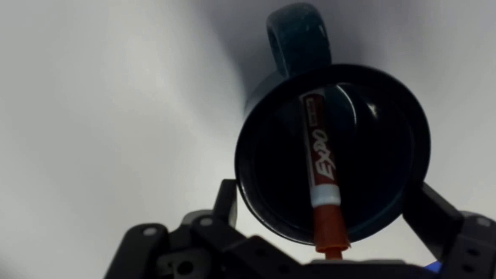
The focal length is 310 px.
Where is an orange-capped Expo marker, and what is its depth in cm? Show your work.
Location: (331, 240)
Opposite edges: (308, 177), (336, 173)
Size in pixels = √((336 − 308)² + (177 − 173)²) = 28 px
Physical size ≈ 1.6 cm
Depth = focal length × physical size ÷ size in pixels = 310 × 1.6 ÷ 28 = 17.7 cm
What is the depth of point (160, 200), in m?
0.263
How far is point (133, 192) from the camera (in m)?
0.260
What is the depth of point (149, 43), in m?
0.221
